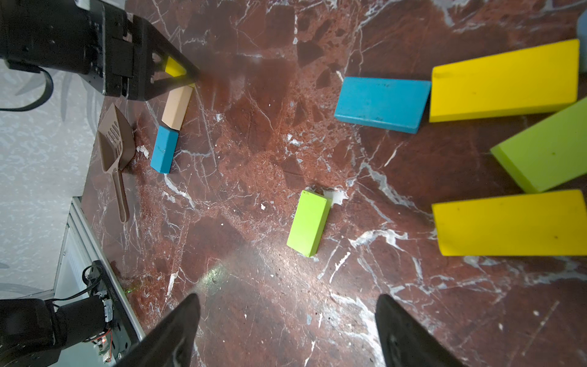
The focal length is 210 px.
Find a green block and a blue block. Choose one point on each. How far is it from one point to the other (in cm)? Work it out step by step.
Green block: pixel (312, 209), depth ≈ 17.6 cm
Blue block: pixel (386, 103), depth ≈ 14.7 cm
Offset across the image ≈ 8.9 cm
Depth offset = 17.6 − 14.7 = 2.9 cm
Straight-line distance = √(offset across the image² + depth offset²) = √(8.9² + 2.9²) = 9.4 cm
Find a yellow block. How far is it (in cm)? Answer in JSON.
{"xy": [520, 82], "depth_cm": 11.3}
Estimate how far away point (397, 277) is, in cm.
15.3
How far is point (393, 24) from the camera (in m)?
0.160
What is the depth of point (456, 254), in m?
0.125
